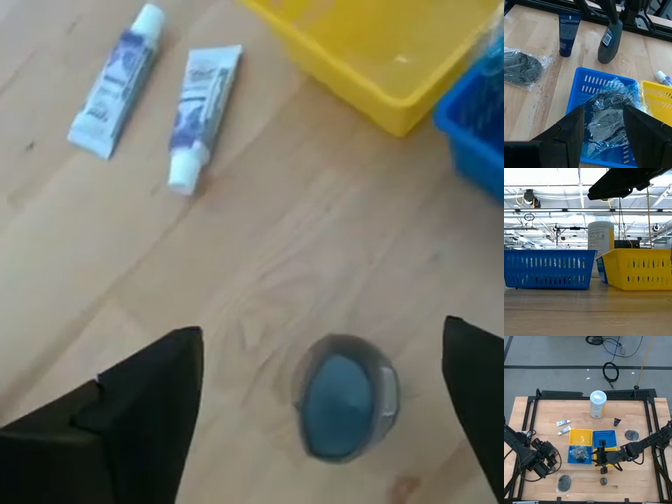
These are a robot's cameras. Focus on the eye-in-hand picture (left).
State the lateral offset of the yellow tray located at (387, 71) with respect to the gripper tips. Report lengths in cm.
right: 5 cm

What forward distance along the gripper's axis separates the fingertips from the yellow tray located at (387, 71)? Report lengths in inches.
7 in

